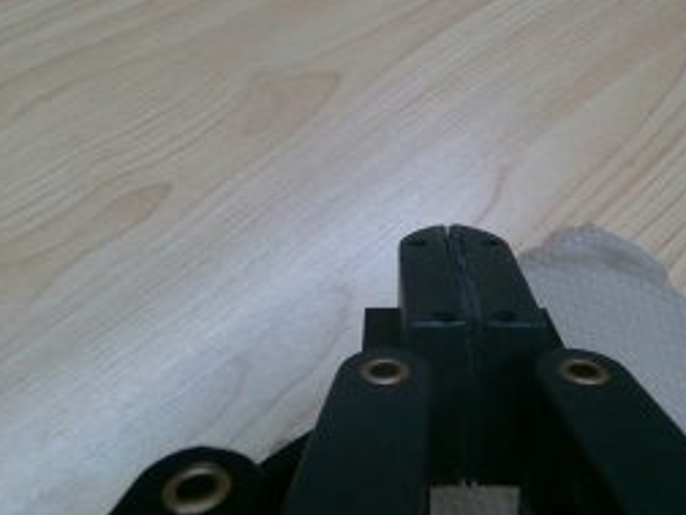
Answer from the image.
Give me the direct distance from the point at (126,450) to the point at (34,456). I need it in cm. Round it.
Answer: 2 centimeters
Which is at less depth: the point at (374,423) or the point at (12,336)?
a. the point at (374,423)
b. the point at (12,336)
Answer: a.
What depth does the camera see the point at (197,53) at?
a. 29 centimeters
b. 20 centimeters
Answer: b.
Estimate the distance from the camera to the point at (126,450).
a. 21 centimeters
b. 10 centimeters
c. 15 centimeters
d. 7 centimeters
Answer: c.
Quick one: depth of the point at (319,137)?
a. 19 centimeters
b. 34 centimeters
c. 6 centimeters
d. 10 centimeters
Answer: a.
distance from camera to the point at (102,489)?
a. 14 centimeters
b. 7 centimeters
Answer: a.
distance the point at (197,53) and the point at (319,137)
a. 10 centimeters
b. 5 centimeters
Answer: b.
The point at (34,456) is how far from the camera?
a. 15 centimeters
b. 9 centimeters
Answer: a.
